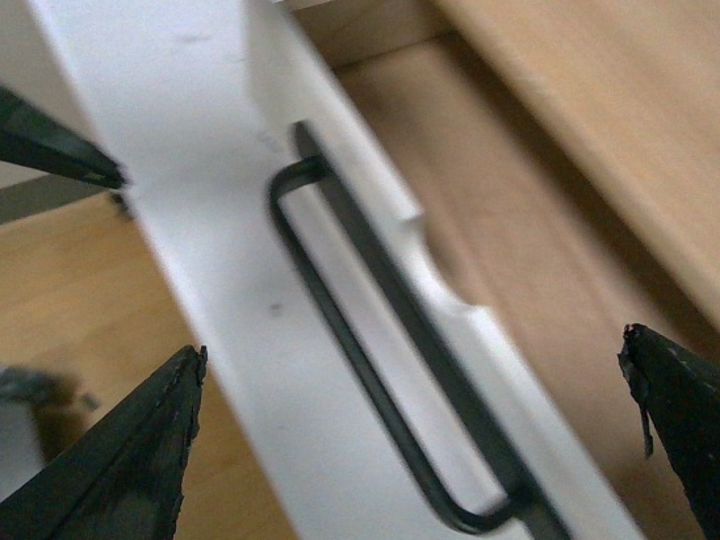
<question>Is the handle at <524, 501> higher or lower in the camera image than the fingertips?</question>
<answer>lower</answer>
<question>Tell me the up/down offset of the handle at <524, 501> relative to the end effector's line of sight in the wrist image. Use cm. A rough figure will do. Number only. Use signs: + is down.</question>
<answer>10</answer>
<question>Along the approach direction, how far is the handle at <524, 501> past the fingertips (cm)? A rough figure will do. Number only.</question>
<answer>3</answer>
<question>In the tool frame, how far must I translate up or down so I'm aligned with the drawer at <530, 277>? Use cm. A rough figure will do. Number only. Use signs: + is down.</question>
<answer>9</answer>
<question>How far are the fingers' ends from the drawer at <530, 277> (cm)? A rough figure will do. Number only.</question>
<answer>19</answer>
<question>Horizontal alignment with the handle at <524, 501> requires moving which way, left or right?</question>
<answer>right</answer>
